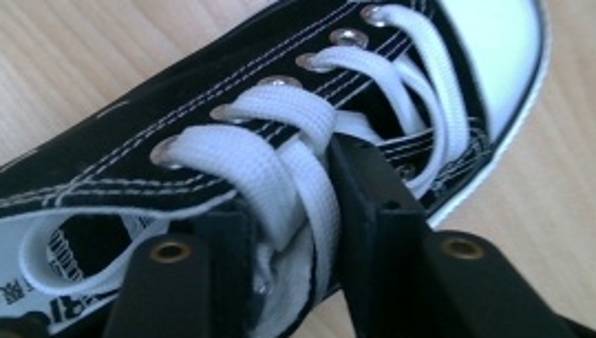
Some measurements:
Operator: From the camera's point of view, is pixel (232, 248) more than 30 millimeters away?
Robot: yes
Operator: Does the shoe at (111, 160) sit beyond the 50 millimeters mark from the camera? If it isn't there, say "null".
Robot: yes
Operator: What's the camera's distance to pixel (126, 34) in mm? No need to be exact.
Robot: The depth is 153 millimeters.
